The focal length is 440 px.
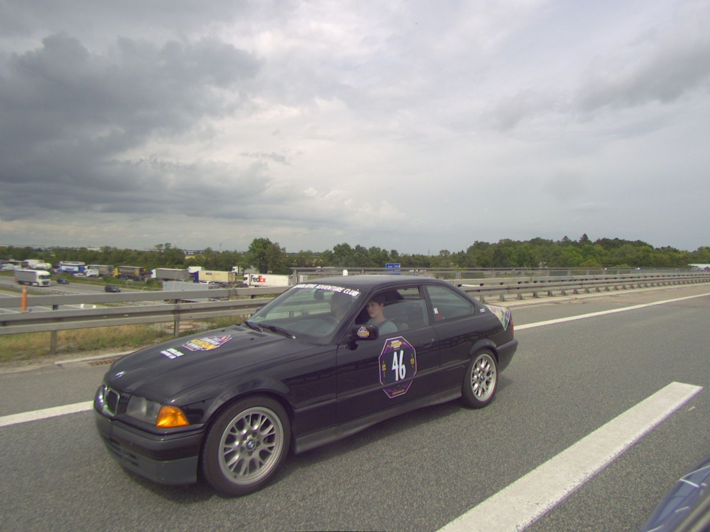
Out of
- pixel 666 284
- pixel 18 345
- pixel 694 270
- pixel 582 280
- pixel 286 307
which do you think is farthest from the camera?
pixel 694 270

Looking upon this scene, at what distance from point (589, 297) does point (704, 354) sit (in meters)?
12.4

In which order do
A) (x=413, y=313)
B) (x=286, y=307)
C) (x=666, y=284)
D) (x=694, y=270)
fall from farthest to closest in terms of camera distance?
(x=694, y=270) → (x=666, y=284) → (x=413, y=313) → (x=286, y=307)

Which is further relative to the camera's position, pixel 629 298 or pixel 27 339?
pixel 629 298

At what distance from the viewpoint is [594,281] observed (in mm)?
21491

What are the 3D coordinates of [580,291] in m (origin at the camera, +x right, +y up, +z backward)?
(10.37, -1.12, -20.66)

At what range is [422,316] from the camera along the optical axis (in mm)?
5221

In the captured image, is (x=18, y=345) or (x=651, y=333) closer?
(x=18, y=345)

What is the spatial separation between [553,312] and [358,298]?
400 inches

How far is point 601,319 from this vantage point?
37.9 ft

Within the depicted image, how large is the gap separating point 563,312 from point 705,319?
11.0 feet

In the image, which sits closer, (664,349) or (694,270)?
(664,349)

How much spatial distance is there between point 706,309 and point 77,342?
17.8m

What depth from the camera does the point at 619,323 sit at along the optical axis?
1099 centimetres

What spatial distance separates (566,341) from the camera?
333 inches

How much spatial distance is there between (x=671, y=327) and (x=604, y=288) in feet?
45.1

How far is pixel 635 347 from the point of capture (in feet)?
26.0

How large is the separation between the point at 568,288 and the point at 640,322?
454 inches

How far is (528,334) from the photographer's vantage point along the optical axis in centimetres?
910

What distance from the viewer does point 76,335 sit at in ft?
27.1

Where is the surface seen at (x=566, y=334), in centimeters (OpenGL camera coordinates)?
(435, -136, -925)

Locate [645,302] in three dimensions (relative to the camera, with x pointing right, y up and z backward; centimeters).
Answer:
(1069, -130, -1665)

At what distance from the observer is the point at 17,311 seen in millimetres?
6426
